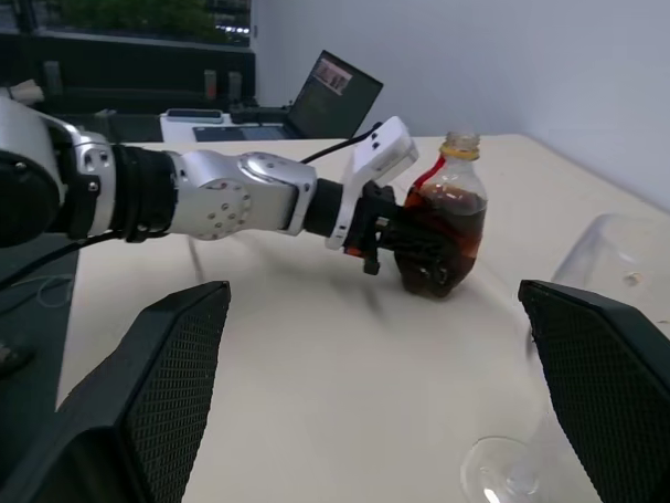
The camera sees the spot at pixel [448, 325] at a depth of 37 cm.
Going straight from the spot at pixel [286, 306] to the spot at pixel [456, 496] covers 19 cm.
The distance from the camera to the spot at pixel [286, 306] exceeds that to the spot at pixel [217, 303] by 27 cm.
Measured from the camera, the farther of the spot at pixel [22, 236] and the spot at pixel [557, 323] is the spot at pixel [22, 236].
In this image, the depth of the spot at pixel [456, 496] is roughly 25 cm.
The estimated depth of the spot at pixel [267, 282] from the camera is 39 cm.
